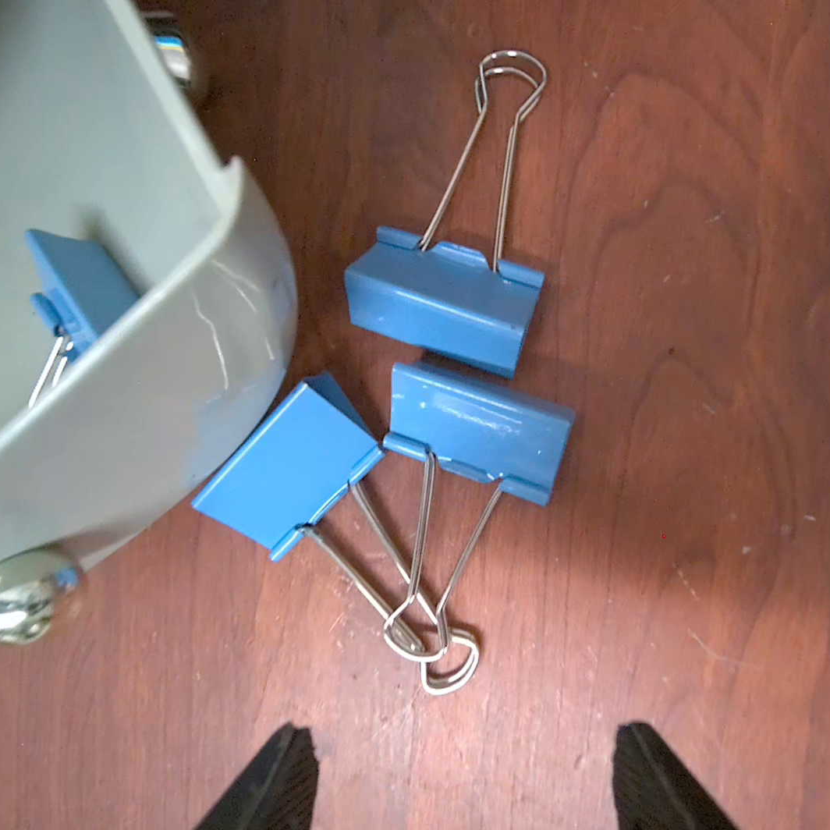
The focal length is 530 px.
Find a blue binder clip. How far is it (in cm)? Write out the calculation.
Pixel: (426, 294)
Edge pixels: (421, 346), (524, 52)
Size in the image = sqrt((524 - 421)^2 + (346 - 52)^2) = 312 px
True size: about 8.6 cm
Distance from the camera = focal length * true size / size in the image = 530 * 8.6 / 312 = 14.6 cm
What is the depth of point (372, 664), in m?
0.170
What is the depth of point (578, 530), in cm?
15.4
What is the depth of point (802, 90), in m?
0.138
